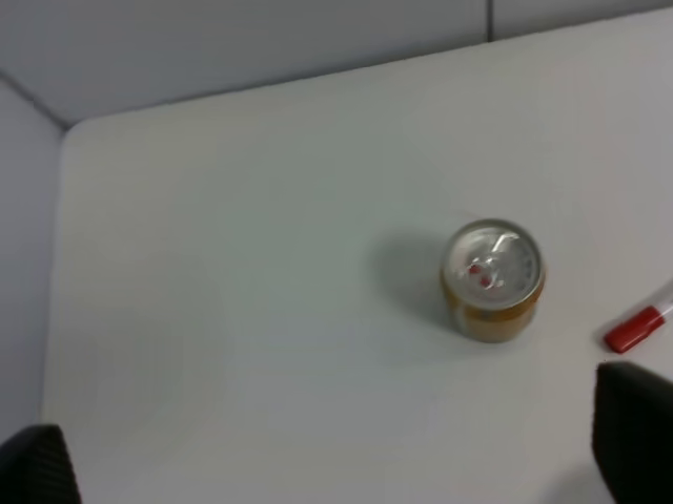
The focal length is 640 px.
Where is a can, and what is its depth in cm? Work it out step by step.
Position in the image: (491, 272)
Opposite edges: (442, 263), (538, 296)
Apparent size = √((538 − 442)² + (296 − 263)²) = 102 px
True size ≈ 6.1 cm
Depth = focal length × true size ÷ apparent size = 640 × 6.1 ÷ 102 = 38.3 cm
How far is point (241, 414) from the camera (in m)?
0.488
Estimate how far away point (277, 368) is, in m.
0.497
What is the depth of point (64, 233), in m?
0.588
